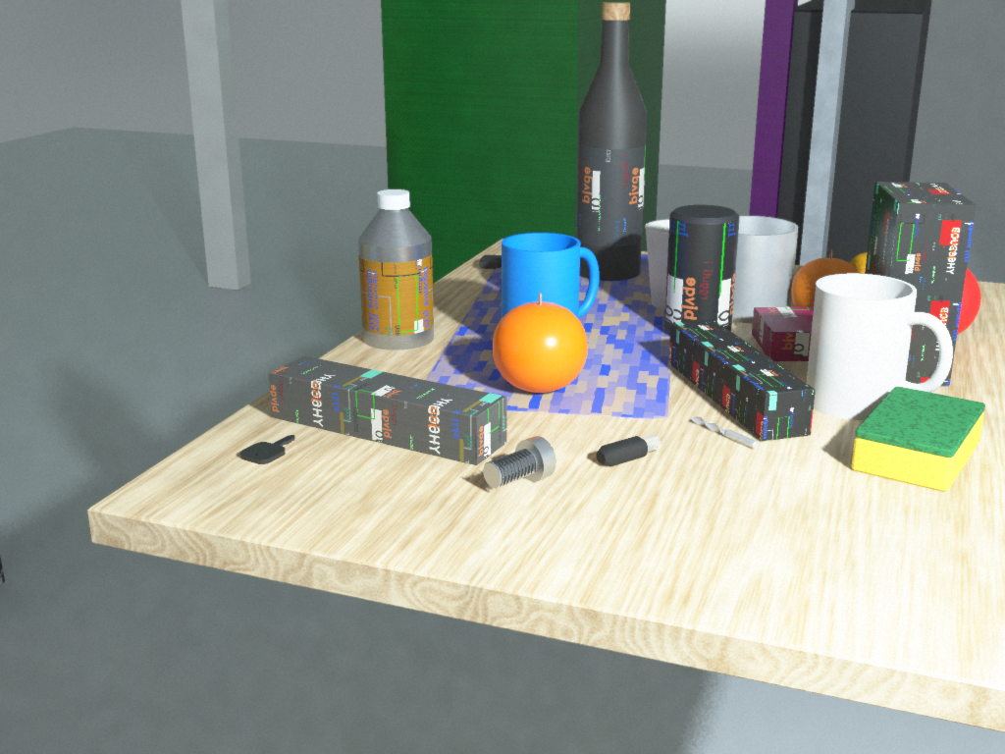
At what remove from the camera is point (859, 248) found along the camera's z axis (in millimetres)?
2375

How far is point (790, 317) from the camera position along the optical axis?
1.094 m

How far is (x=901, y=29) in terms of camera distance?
2.209 m

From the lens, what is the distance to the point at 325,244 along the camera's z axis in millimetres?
4187

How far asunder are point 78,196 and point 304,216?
111.9 cm

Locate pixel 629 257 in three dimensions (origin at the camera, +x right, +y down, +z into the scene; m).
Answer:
(0.145, -0.136, 1.309)

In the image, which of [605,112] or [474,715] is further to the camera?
[474,715]

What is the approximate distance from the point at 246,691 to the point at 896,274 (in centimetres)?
115.8

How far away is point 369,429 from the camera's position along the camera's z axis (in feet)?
2.931

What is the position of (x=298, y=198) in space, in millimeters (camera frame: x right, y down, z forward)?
(-877, -767, 4936)

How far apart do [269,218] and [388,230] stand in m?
3.653

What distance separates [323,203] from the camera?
4843 mm

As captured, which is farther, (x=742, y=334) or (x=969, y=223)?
(x=742, y=334)

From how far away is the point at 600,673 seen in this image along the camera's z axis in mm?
1736

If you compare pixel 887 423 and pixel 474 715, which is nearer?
pixel 887 423

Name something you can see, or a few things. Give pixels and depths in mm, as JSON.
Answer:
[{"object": "mug", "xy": [866, 343], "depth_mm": 910}, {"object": "key", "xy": [266, 451], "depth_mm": 871}]

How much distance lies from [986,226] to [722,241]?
3.776 meters

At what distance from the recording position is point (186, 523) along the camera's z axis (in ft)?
2.527
